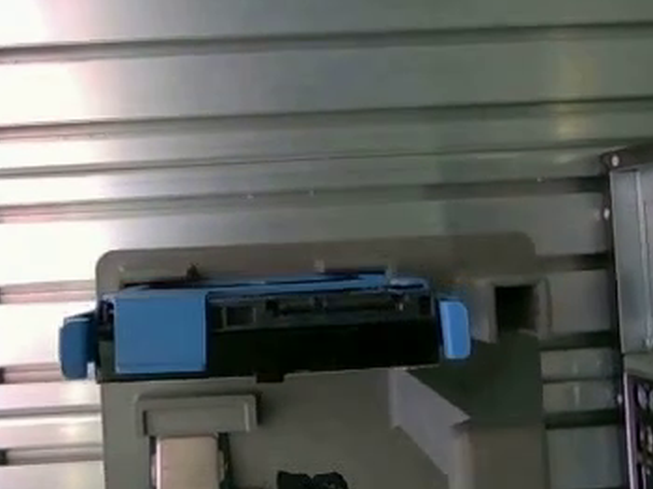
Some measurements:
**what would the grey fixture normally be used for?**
it's normally used to hold parts in place so they're easy to pick up or put back.

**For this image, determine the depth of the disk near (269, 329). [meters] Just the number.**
0.214

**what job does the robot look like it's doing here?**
it looks like it's handling computer parts, either putting them into a machine or taking them out.

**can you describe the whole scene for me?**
a grey fixture sits on a ridged, shiny metal surface, with a blue and black part resting across it. there's a smaller pale piece in a slot near the bottom left of the fixture. part of a metal case or frame shows along the right edge.

